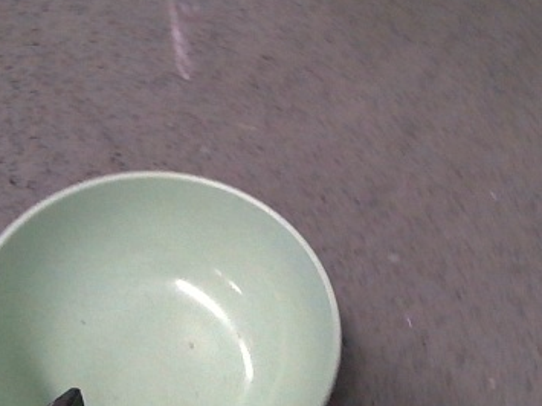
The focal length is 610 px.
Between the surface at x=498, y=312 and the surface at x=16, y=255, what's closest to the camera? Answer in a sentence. Looking at the surface at x=498, y=312 and the surface at x=16, y=255, what sits nearer the lens is the surface at x=16, y=255.
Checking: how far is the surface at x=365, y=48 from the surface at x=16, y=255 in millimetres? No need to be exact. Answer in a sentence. The actual distance between the surface at x=365, y=48 and the surface at x=16, y=255 is close to 264 millimeters.
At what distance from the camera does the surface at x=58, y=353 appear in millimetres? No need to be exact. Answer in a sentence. The range from the camera to the surface at x=58, y=353 is 245 millimeters.
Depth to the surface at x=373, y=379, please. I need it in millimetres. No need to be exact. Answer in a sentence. The distance between the camera and the surface at x=373, y=379 comes out to 285 millimeters.
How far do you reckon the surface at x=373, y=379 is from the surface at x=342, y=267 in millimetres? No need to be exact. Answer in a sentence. The 3D distance between the surface at x=373, y=379 and the surface at x=342, y=267 comes to 61 millimeters.
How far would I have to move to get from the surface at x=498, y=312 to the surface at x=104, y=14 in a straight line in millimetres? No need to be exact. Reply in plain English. Straight-line distance, the surface at x=498, y=312 to the surface at x=104, y=14: 292 millimeters.
